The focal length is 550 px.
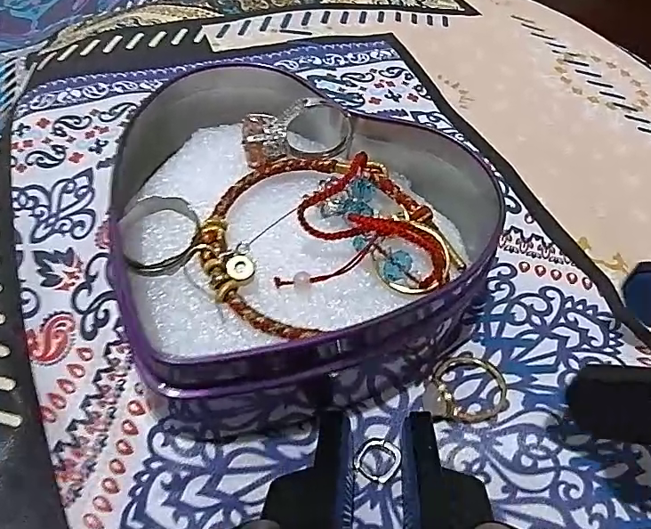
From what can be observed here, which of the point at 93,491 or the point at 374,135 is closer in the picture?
the point at 93,491

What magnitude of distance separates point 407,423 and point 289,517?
0.130ft

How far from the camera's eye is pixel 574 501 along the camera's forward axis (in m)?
0.106

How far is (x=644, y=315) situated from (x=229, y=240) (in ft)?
0.348

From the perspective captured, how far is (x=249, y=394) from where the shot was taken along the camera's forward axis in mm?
107

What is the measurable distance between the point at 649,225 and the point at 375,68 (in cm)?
13.0

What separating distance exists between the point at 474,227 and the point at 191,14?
18.4 centimetres

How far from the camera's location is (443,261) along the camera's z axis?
0.425 ft

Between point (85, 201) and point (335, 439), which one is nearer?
point (335, 439)

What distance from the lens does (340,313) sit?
4.70 inches

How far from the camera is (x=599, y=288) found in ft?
0.503

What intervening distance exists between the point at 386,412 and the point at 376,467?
0.046 ft

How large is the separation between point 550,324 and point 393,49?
15.2 centimetres

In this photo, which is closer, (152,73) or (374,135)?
(374,135)

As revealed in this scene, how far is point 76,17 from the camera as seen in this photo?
1.133 feet

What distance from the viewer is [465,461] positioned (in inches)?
4.57

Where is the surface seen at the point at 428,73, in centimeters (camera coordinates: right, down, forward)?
(4.4, -8.5, 22.8)

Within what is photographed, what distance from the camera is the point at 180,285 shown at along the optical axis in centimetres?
11.8

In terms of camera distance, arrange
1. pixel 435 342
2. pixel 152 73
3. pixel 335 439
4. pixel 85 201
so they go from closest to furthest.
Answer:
pixel 335 439
pixel 435 342
pixel 85 201
pixel 152 73

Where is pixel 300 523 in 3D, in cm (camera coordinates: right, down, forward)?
(-0.5, 4.2, 8.3)

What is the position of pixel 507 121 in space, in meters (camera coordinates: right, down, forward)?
(0.074, -0.060, 0.213)

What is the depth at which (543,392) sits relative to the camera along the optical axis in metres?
0.127

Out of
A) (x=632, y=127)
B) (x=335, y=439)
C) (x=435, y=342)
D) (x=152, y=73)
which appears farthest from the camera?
(x=632, y=127)
